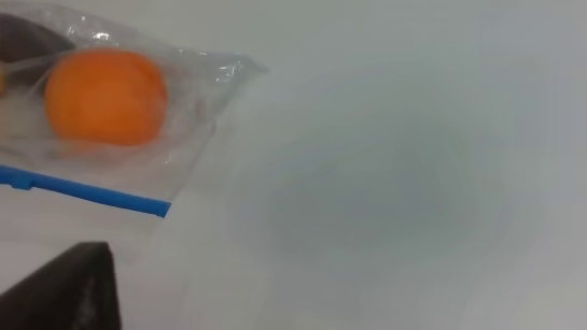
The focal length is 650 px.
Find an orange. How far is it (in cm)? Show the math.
Location: (106, 94)
Opposite edges: (100, 142), (112, 48)
Size in the image = √((112 - 100)² + (142 - 48)²) = 95 px
Real size ≈ 6.7 cm
Distance = focal length · real size / size in the image = 650 · 6.7 / 95 = 45.8 cm
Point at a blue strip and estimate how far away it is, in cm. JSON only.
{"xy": [23, 180], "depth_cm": 34.4}
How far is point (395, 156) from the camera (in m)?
0.478
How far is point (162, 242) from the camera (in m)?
0.430
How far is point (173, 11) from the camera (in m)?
0.578
